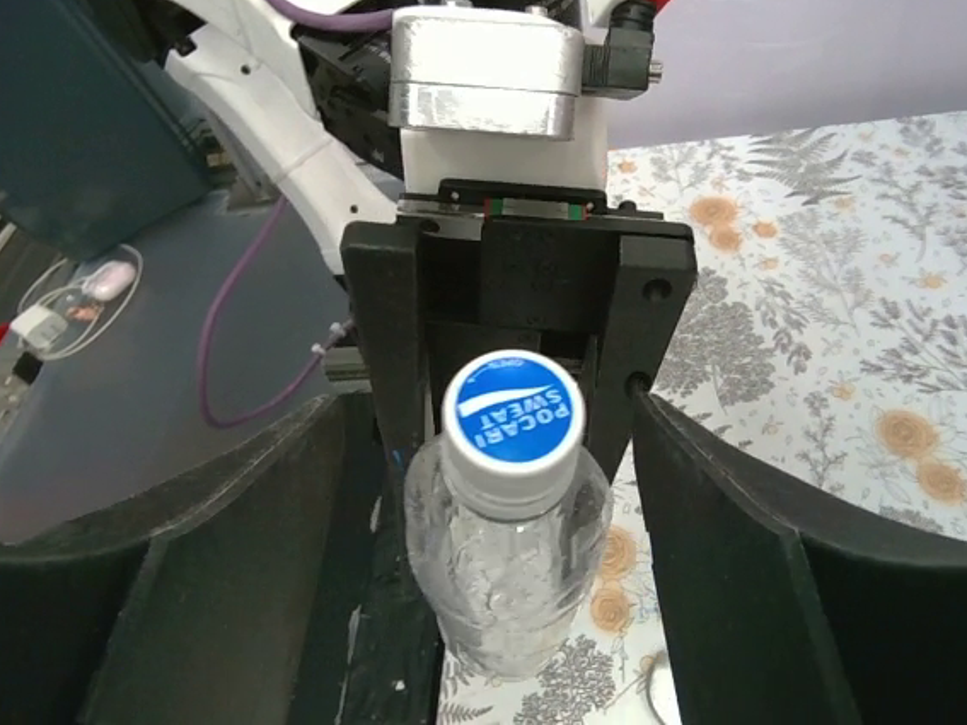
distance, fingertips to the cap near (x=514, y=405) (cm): 1.3
